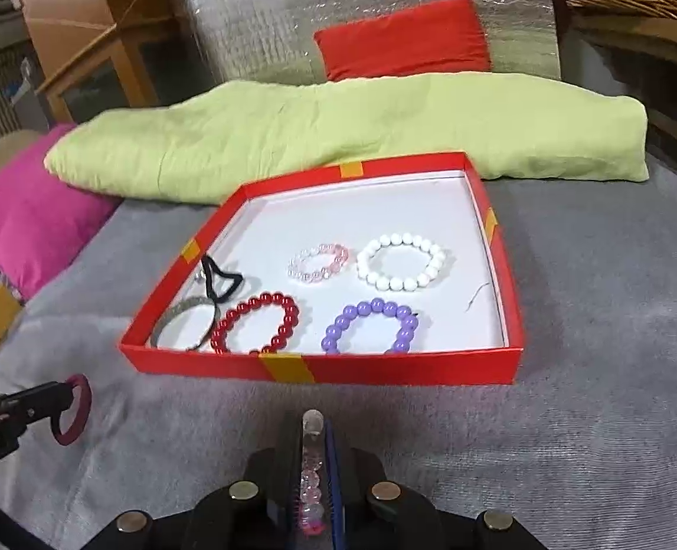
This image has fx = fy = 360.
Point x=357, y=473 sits eight centimetres from the camera.
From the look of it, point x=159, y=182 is forty-five centimetres from the camera.
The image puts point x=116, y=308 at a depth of thirty-three centimetres.
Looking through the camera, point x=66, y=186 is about fifty centimetres away.
